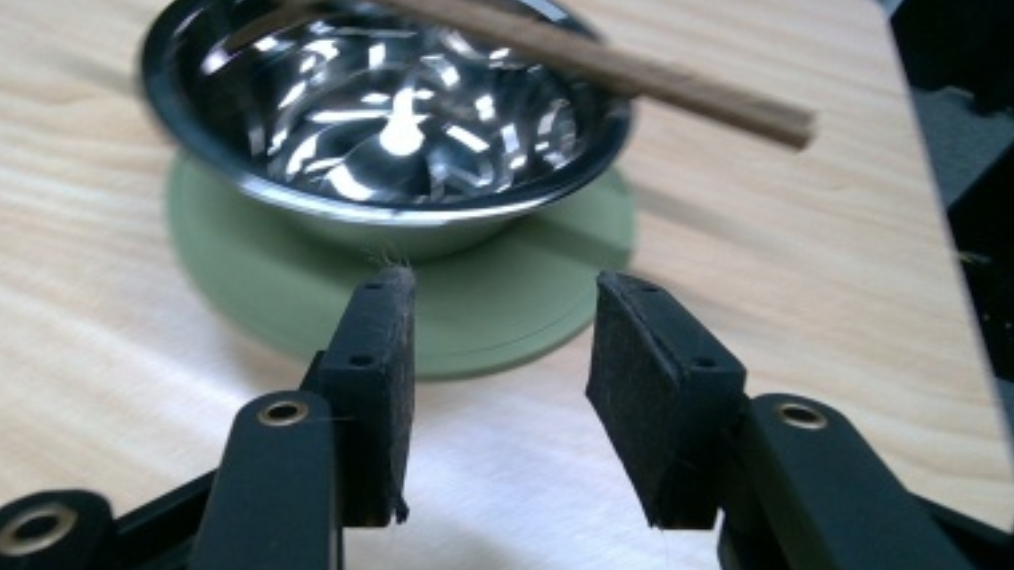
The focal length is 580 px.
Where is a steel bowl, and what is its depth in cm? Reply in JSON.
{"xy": [383, 127], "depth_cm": 19.8}
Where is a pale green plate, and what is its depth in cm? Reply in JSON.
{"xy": [507, 293], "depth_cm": 17.8}
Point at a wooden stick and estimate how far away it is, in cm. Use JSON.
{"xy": [632, 76], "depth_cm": 15.8}
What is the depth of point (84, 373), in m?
0.150
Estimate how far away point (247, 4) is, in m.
0.185
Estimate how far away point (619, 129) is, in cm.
15.6
